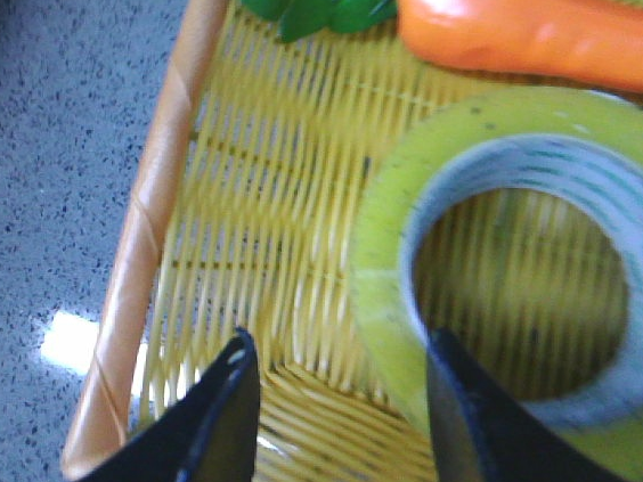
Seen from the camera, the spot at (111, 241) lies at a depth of 10 inches.
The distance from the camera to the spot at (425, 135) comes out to 7 inches.
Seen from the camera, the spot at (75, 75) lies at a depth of 10 inches.
